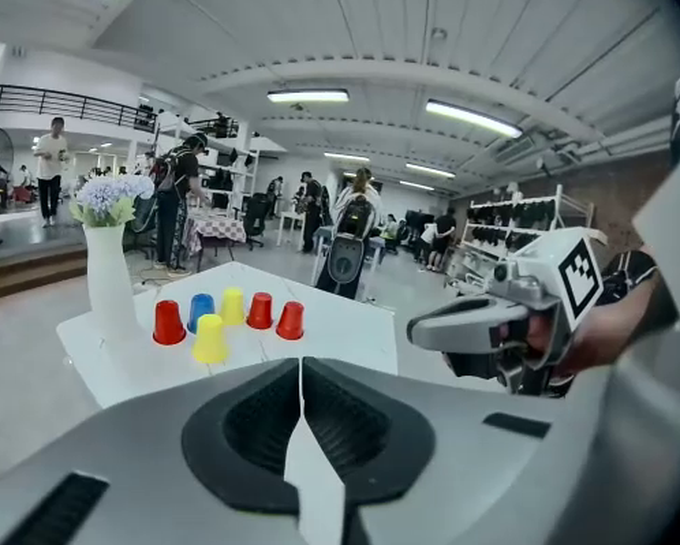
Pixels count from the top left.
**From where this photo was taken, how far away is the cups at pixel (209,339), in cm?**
The camera is 33.2 centimetres from the cups at pixel (209,339).

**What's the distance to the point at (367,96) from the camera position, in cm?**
It's roughly 258.6 centimetres from the lens.

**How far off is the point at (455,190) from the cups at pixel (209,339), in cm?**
Just about 614.7 centimetres.

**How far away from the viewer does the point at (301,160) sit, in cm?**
That's 467.4 centimetres.

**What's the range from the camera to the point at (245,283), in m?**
0.683 metres.

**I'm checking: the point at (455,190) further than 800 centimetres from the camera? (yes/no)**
no

